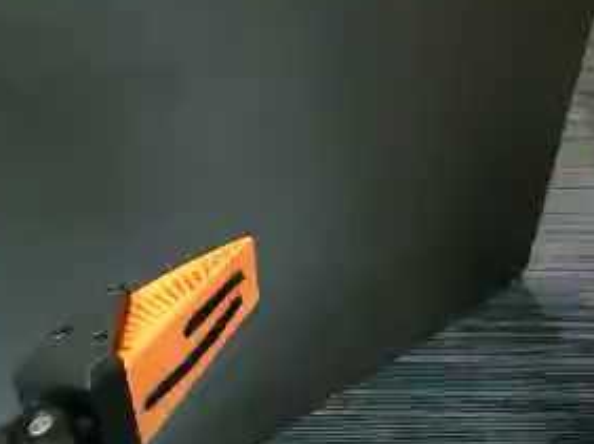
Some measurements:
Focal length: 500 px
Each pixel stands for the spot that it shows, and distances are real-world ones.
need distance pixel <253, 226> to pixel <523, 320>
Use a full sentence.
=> A string stretched from pixel <253, 226> to pixel <523, 320> would measure 692 millimeters.
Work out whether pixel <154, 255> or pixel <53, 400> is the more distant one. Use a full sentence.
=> As for pixel <154, 255> and pixel <53, 400>, the farther away is pixel <154, 255>.
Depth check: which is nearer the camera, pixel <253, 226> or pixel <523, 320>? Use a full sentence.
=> Between pixel <523, 320> and pixel <253, 226>, the nearer to the camera turns out to be pixel <253, 226>.
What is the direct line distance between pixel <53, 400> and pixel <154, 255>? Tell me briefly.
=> Pixel <53, 400> and pixel <154, 255> sit about 453 millimeters from each other.
